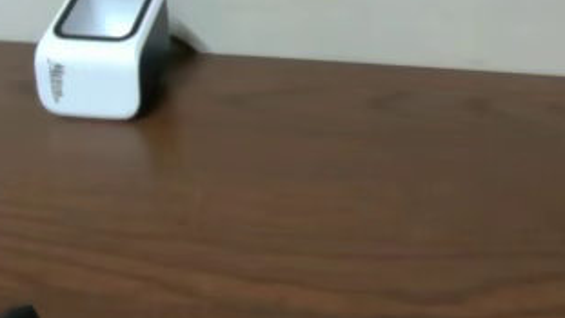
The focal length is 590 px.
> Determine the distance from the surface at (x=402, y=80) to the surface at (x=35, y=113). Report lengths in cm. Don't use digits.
Thirty-three centimetres.
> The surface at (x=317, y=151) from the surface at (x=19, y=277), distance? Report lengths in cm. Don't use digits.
Twenty-two centimetres.
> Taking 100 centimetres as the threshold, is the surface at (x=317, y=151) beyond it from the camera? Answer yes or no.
No.
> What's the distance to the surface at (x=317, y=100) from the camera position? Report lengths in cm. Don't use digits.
Fifty-two centimetres.
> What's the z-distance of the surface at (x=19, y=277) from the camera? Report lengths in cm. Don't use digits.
Thirty-four centimetres.
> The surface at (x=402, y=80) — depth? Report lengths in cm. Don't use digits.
Fifty-six centimetres.
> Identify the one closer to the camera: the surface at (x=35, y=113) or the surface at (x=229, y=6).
The surface at (x=35, y=113).
